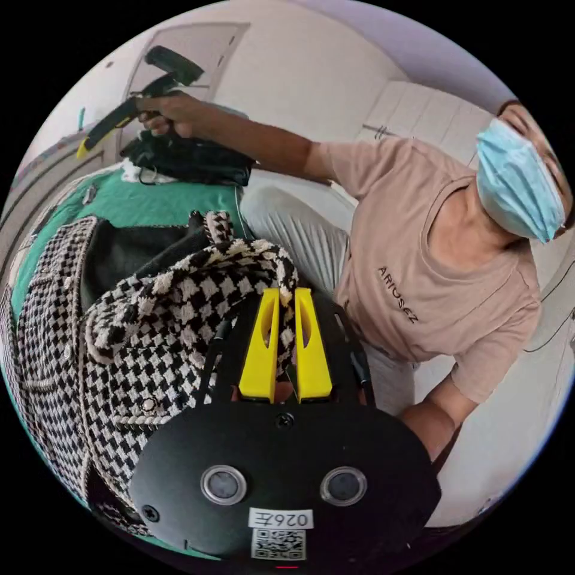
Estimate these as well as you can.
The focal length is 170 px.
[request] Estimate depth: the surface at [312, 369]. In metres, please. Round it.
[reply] Roughly 0.07 m.
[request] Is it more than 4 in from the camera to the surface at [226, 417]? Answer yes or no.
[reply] No.
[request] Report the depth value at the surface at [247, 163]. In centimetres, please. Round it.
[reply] Around 44 cm.
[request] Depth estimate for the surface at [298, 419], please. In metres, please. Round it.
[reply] About 0.05 m from the camera.
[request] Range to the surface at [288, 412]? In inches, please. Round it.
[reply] Looks like 2 in.
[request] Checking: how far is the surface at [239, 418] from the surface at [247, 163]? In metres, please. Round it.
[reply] It's about 0.62 m.
